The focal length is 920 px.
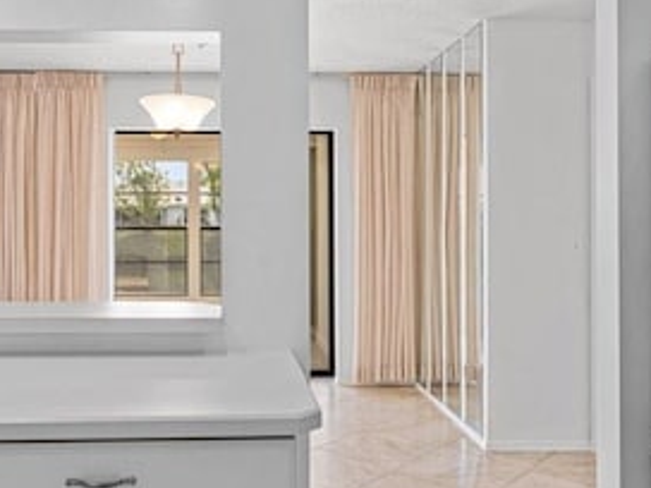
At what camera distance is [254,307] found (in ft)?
8.08

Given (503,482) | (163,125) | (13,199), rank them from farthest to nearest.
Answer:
(13,199) → (163,125) → (503,482)

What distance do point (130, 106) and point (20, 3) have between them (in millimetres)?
4513

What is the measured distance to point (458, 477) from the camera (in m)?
4.62

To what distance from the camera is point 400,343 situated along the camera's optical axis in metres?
6.95

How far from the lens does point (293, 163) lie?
2457 mm

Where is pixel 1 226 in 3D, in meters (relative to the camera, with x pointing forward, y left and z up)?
(6.52, 2.36, 0.13)

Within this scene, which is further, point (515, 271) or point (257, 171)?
point (515, 271)

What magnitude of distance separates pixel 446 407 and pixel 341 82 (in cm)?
255

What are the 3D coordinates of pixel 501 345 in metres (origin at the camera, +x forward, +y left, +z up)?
(5.15, -0.96, -0.55)

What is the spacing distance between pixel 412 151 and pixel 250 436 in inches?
210

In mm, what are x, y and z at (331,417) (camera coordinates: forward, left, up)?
(5874, -29, -1085)

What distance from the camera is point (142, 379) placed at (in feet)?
6.78

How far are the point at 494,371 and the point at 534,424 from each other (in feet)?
1.19

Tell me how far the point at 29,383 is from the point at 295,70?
106 centimetres

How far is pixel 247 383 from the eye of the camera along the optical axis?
201 cm

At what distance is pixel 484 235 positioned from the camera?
5190 millimetres

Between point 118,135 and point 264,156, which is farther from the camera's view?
point 118,135

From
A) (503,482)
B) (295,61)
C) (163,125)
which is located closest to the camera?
(295,61)

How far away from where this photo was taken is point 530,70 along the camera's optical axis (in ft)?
16.7

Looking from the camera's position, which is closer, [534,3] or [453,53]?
[534,3]

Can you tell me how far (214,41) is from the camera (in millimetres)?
2462

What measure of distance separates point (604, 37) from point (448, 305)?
3.57 meters
